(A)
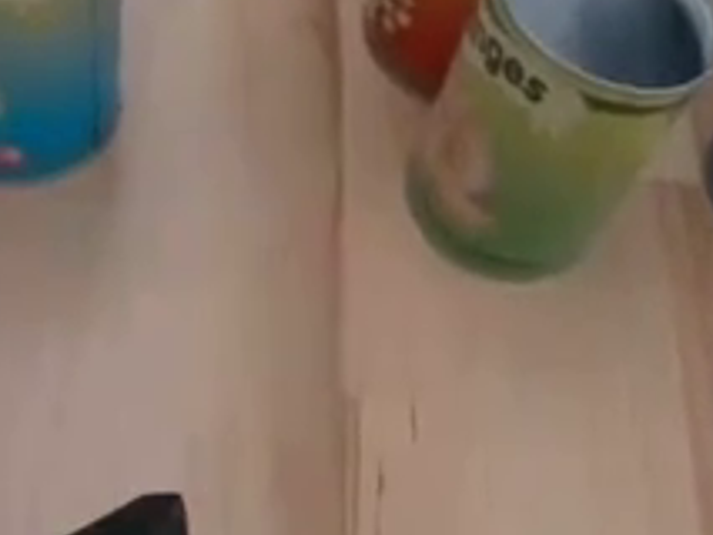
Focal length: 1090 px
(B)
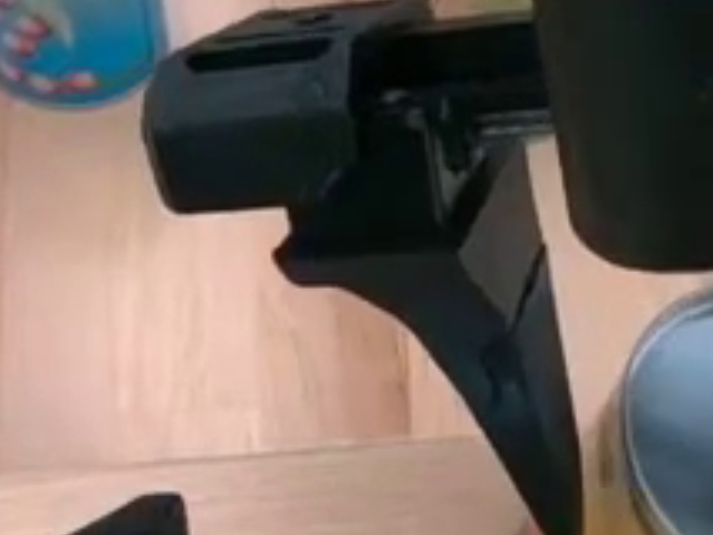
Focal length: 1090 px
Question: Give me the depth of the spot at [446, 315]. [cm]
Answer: About 16.8 cm

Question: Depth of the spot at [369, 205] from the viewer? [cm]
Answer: About 15.9 cm

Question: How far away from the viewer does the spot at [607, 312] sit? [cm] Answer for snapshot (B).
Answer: About 37.1 cm

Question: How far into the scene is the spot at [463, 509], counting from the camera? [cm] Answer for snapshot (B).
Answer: About 28.1 cm

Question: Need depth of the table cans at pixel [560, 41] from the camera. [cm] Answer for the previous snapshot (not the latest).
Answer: About 27.9 cm

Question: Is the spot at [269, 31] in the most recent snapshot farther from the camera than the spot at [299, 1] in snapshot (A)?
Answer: Nope

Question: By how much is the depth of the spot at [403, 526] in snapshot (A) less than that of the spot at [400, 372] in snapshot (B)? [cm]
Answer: 4.9 cm

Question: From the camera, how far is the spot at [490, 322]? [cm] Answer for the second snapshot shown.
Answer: About 16.8 cm

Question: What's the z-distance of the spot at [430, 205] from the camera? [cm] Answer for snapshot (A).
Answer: About 34.8 cm

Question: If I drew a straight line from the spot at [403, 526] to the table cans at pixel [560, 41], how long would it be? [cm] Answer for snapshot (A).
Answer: About 13.9 cm

